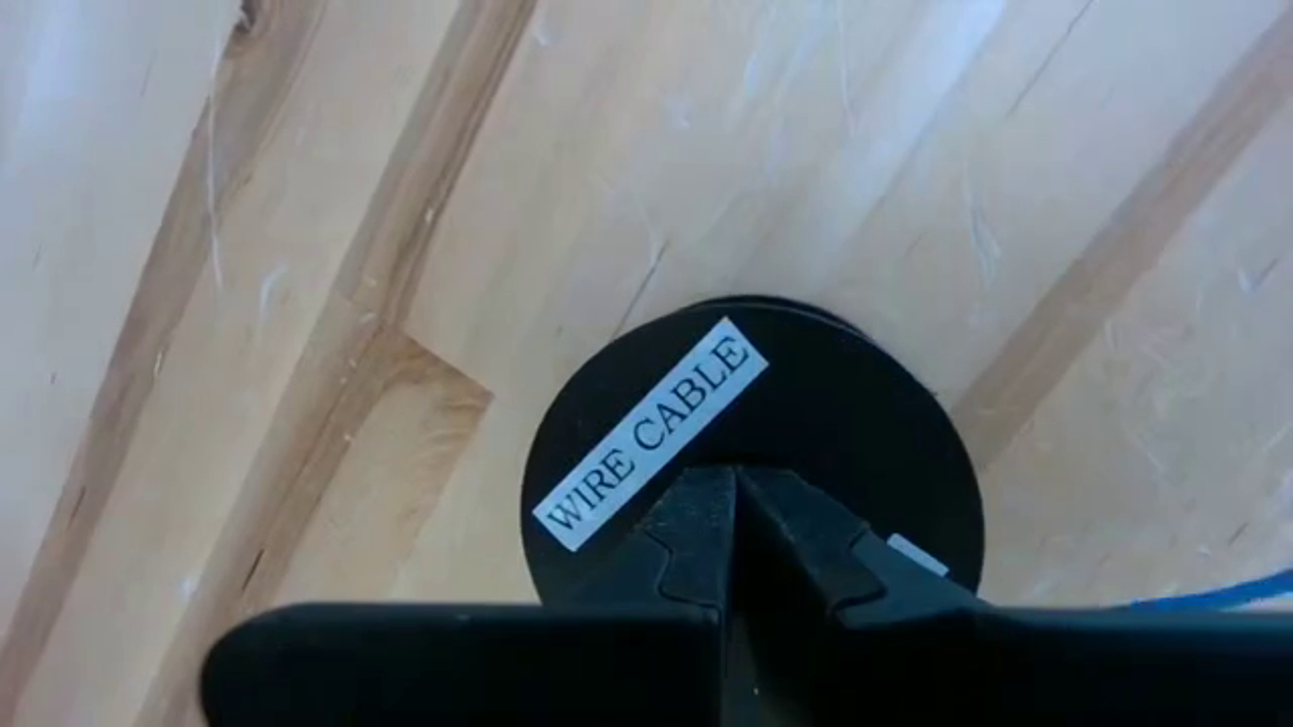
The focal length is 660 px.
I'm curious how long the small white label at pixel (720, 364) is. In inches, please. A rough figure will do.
Approximately 2 inches
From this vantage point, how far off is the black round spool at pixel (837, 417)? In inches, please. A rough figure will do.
Approximately 4 inches
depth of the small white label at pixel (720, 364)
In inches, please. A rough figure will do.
Approximately 4 inches
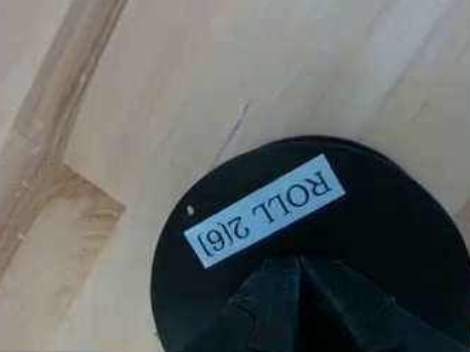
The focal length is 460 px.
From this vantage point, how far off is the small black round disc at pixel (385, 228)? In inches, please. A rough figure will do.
Approximately 4 inches
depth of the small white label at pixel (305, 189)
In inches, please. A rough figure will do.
Approximately 4 inches
